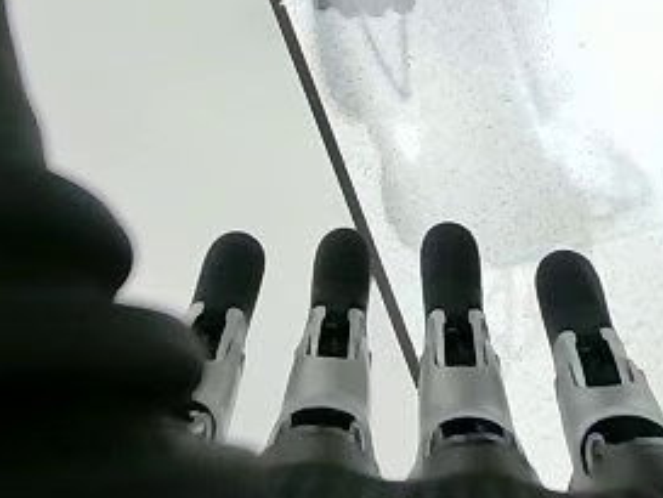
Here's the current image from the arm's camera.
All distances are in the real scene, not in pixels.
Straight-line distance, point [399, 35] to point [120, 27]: 29.9 cm.
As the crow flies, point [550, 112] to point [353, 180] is 17.0 cm.
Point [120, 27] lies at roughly 34.8 cm from the camera.
